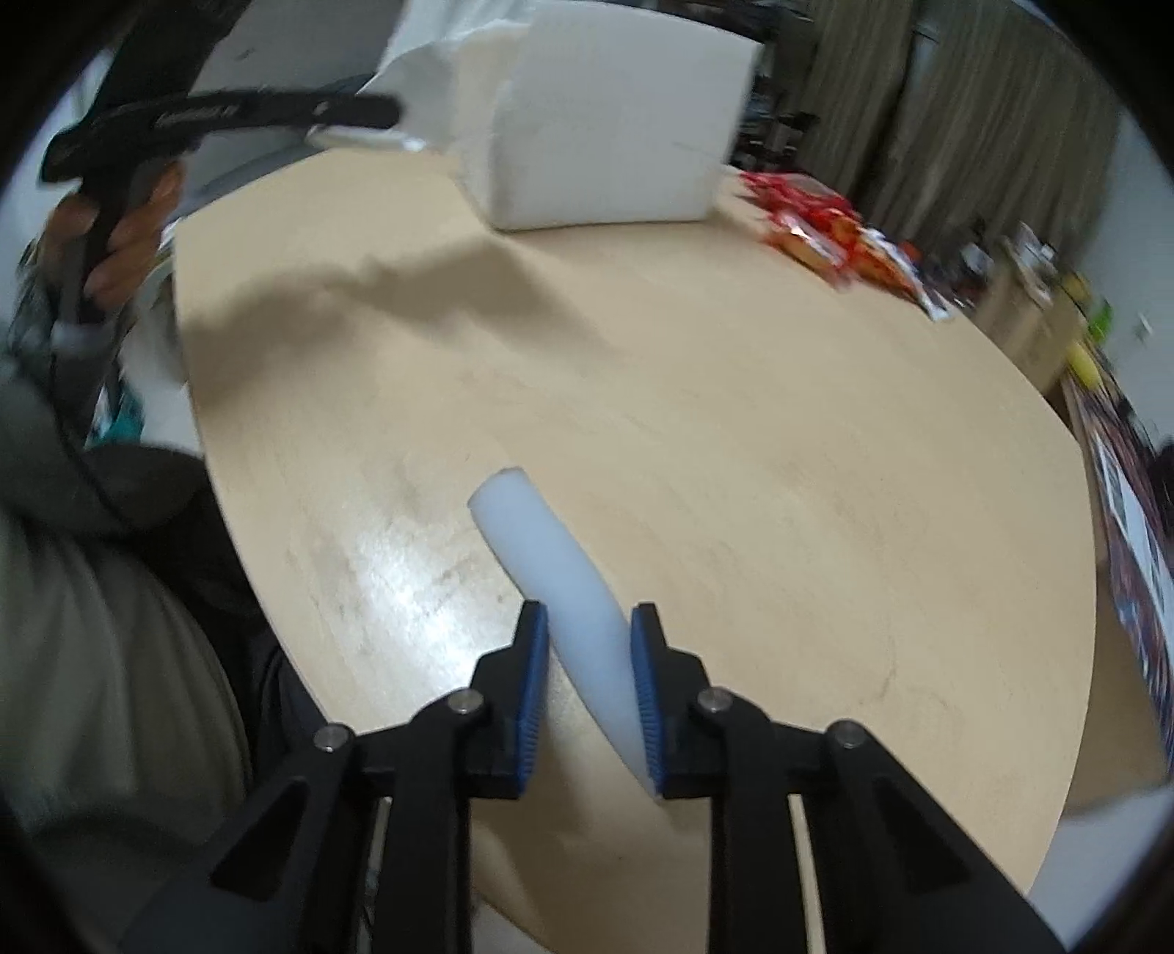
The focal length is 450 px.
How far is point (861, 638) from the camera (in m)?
0.129
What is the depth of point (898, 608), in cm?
13.6
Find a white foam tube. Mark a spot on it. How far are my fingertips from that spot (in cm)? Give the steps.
Where the fingertips would meet: at (590, 623), depth ≈ 12.9 cm
White foam tube: at (532, 544), depth ≈ 12.9 cm
Forward = object depth - fingertip depth = 12.9 - 12.9 = 0.0 cm
Right of the fingertips ≈ -1.7 cm
Down from the fingertips ≈ -2.4 cm
Distance = sqrt(forward^2 + right^2 + down^2) = sqrt(0.0^2 + (-1.7)^2 + (-2.4)^2) = 2.9 cm
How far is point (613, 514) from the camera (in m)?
0.142
